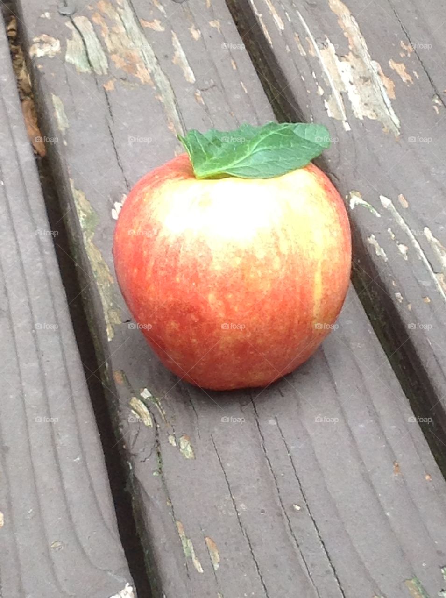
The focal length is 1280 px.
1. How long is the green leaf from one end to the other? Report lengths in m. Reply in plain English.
I'd guess 0.045 m.
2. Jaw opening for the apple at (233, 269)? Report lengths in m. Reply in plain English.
That'd be about 0.075 m.
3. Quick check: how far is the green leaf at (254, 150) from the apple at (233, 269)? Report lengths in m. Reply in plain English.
Around 0.039 m, point to point.
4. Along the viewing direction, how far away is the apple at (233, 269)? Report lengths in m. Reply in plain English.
Close to 0.395 m.
